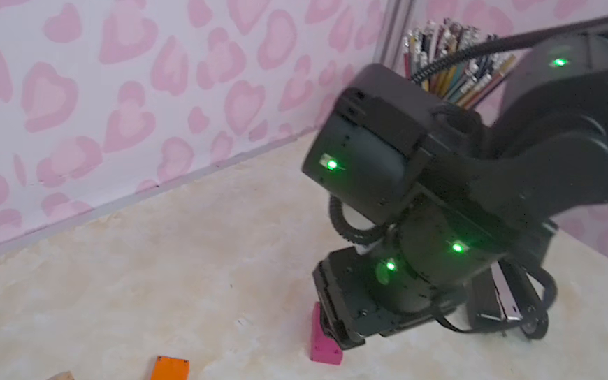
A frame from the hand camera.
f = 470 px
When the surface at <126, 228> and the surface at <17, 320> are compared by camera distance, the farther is the surface at <126, 228>.
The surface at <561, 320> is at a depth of 0.530 m.
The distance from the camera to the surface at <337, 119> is 0.248 m.
